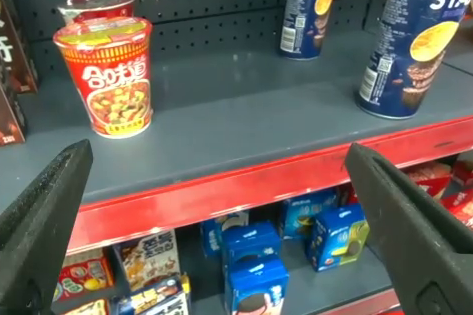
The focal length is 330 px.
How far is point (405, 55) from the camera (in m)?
0.33
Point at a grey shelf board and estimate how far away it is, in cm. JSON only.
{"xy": [254, 107], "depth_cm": 40.2}
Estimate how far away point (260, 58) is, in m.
0.52
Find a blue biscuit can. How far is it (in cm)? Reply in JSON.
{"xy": [298, 41], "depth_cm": 48.7}
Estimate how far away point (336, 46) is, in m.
0.55
